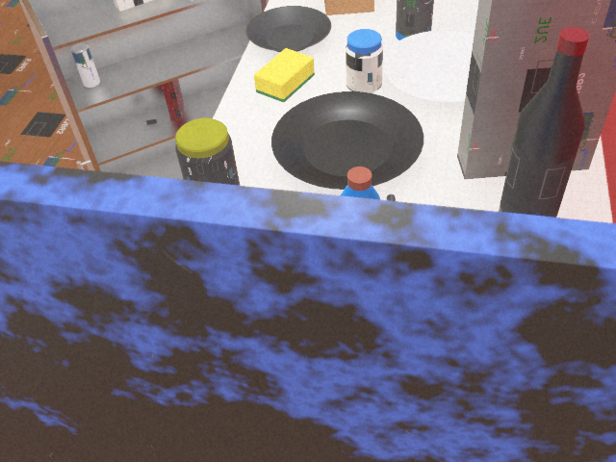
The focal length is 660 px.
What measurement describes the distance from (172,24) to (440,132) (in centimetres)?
140.6

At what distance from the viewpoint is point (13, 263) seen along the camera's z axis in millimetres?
277

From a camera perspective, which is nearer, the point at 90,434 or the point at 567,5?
the point at 90,434

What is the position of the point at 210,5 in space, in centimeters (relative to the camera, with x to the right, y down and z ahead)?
(-32.8, -75.7, 221.7)

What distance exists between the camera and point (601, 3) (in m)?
0.793

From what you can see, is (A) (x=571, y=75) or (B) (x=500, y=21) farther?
(B) (x=500, y=21)

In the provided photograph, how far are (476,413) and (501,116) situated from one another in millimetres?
693

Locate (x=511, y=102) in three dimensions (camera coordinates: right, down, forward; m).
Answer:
(0.276, -0.174, 0.895)

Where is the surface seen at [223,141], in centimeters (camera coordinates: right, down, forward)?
(-11.7, -12.5, 92.1)

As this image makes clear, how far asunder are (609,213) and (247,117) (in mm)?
589

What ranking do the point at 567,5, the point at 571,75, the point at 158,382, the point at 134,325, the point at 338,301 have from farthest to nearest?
1. the point at 567,5
2. the point at 571,75
3. the point at 158,382
4. the point at 134,325
5. the point at 338,301

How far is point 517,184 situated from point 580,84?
0.565 ft

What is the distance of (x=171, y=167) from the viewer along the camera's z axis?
2476 mm

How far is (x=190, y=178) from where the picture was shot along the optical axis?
0.950m

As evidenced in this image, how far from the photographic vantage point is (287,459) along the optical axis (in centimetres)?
37.1

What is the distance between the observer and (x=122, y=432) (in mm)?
391

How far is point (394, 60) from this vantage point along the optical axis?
46.97 inches

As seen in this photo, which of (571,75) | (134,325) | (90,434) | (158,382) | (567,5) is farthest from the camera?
(567,5)

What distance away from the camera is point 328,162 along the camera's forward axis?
103.6 centimetres

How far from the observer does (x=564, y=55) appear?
0.712 m

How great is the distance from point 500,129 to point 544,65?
0.356 feet

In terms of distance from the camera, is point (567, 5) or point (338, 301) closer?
point (338, 301)

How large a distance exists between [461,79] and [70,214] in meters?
1.019
